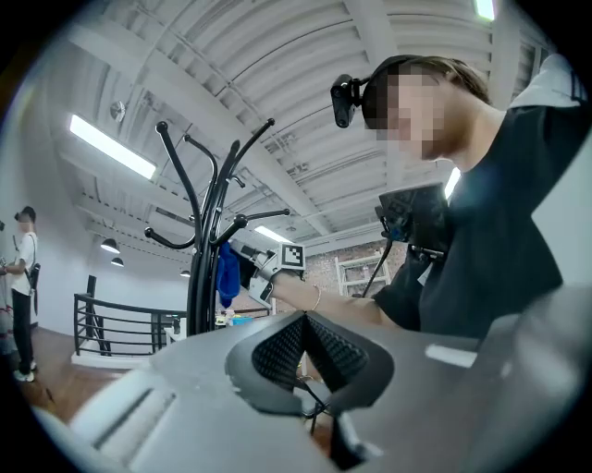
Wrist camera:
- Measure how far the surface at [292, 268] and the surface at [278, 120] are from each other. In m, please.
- 1.71 metres
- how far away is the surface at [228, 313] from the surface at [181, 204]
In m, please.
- 2.27 metres
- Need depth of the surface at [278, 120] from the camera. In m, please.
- 1.27 metres
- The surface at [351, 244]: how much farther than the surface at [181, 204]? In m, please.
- 1.29 metres
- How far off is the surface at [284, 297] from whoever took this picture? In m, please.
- 0.29 metres
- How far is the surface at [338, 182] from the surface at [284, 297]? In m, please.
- 2.34 metres
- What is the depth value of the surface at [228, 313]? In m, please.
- 2.32 metres
